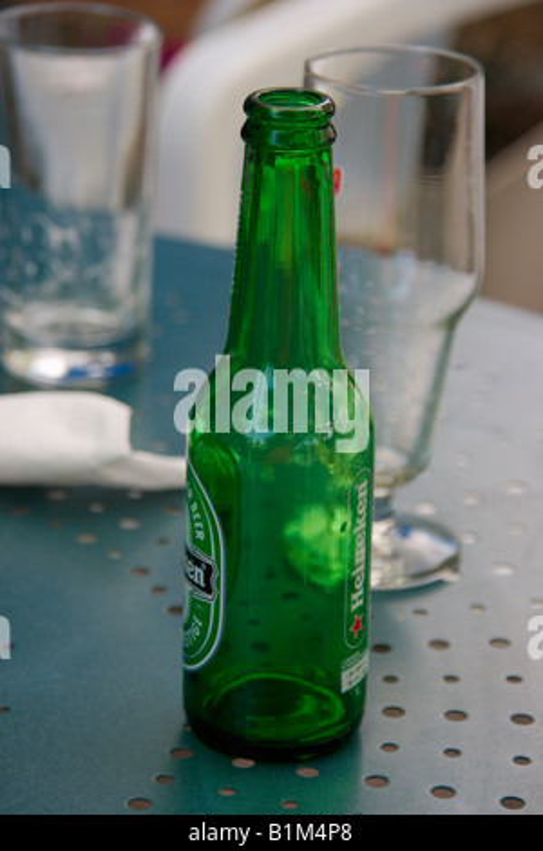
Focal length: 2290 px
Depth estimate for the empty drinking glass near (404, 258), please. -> 867mm
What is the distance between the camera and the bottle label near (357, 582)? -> 770mm
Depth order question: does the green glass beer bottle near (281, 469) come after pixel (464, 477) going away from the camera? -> No
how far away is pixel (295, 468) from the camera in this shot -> 760mm
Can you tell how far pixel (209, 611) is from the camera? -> 759mm
